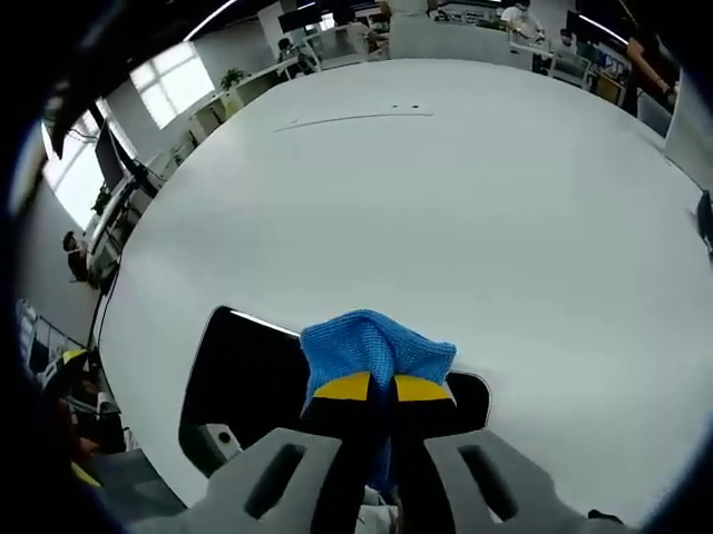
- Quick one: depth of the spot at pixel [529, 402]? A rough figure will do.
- around 4 inches
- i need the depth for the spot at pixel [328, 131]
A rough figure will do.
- around 12 inches
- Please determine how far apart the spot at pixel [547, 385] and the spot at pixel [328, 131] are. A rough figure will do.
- around 15 inches
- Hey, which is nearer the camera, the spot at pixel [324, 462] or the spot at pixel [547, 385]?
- the spot at pixel [324, 462]
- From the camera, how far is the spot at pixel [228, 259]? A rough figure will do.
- around 8 inches
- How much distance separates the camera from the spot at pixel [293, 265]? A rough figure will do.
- around 7 inches
